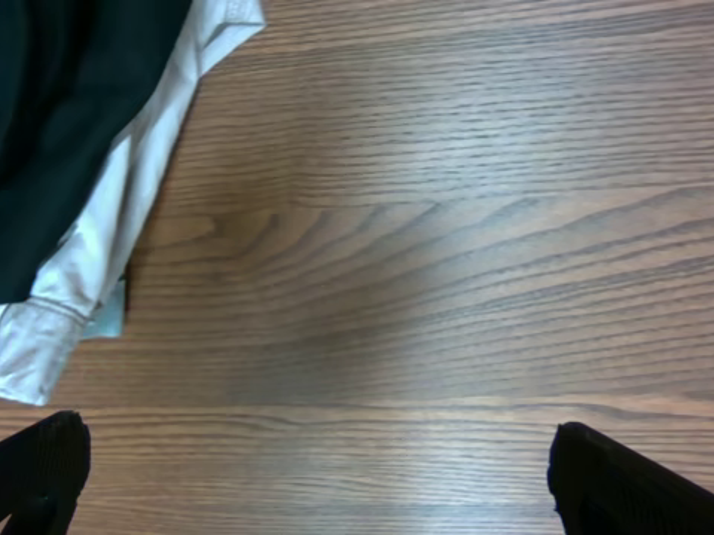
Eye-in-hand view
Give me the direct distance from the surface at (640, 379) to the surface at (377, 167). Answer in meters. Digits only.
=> 0.198
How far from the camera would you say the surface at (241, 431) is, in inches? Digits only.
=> 12.2
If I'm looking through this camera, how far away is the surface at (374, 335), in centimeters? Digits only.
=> 29.5
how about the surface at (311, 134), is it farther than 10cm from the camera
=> yes
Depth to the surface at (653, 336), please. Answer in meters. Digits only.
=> 0.289
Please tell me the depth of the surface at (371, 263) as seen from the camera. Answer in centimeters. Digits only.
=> 28.7
